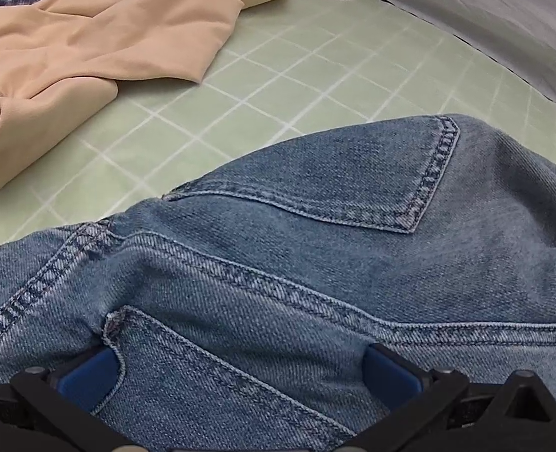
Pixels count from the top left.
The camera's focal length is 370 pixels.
[INFO] measured depth of the green grid mat at (290, 62): 0.277 m
[INFO] point-to-point distance the crumpled beige sweatshirt at (51, 66)–the green grid mat at (290, 62): 0.192 m
[INFO] farther of the surface at (168, 162) and the surface at (176, 20): The surface at (176, 20)
